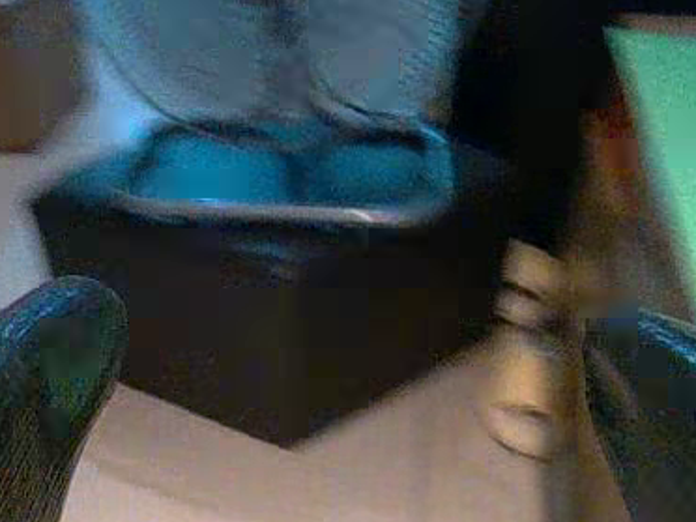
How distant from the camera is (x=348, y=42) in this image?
2.579 ft

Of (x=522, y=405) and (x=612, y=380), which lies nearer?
(x=612, y=380)

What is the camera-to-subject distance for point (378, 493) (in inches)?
34.41

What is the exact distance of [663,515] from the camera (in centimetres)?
8.5

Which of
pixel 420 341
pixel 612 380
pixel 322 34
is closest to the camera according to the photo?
pixel 612 380

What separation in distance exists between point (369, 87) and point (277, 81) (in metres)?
0.100

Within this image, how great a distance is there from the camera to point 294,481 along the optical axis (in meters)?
0.879

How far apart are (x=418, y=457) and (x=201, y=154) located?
441mm

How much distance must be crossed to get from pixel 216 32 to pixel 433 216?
0.298 m

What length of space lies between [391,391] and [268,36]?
0.459 metres

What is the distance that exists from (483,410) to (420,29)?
18.44 inches

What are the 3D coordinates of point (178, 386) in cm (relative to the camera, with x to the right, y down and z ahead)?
(-21.2, 15.7, 93.9)

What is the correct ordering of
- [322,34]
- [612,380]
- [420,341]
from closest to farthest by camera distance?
[612,380]
[322,34]
[420,341]

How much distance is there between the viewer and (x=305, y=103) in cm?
84.6

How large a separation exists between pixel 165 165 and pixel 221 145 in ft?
0.243

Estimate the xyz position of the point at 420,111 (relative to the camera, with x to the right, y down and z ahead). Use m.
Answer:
(0.079, -0.166, 0.851)

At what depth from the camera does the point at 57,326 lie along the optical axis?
0.273ft

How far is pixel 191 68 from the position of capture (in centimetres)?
81.6

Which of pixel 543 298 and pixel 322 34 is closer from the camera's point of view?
pixel 322 34

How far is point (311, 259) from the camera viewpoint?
0.768 meters

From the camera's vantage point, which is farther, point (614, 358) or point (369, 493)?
point (369, 493)

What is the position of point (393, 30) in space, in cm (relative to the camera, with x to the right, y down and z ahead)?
(4.5, -23.3, 77.3)

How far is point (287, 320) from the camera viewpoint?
32.09 inches
